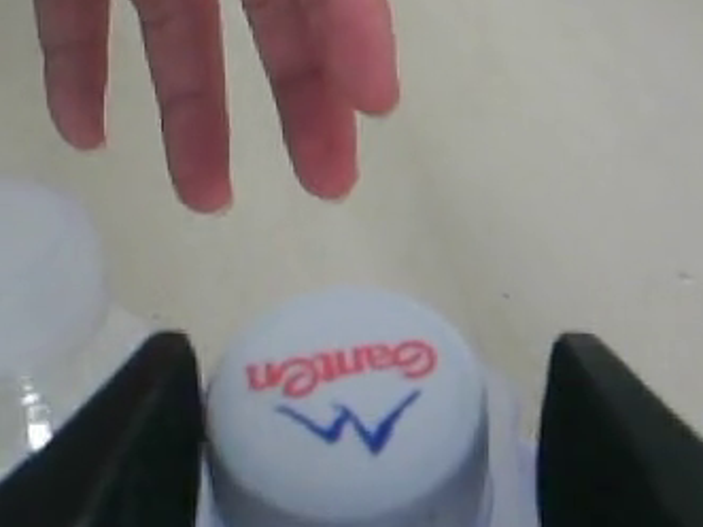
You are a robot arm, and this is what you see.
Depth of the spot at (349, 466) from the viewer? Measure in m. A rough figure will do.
~0.11 m
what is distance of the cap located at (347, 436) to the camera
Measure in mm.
~116 mm
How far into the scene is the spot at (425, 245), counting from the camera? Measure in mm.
~453 mm
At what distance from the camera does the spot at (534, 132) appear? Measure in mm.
~499 mm
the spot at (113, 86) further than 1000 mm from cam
Nope
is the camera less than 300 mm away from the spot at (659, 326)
Nope
